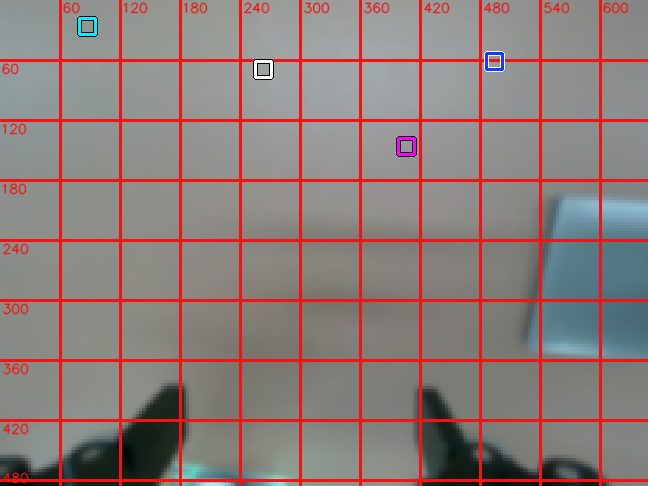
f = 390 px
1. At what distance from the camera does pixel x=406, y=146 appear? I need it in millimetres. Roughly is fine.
479 millimetres
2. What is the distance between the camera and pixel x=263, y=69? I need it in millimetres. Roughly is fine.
469 millimetres
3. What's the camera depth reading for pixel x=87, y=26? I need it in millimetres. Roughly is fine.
471 millimetres
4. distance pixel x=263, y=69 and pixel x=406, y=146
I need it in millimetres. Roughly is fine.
195 millimetres
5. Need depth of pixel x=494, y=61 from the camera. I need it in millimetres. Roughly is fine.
447 millimetres
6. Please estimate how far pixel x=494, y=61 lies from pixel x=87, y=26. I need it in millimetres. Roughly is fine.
485 millimetres
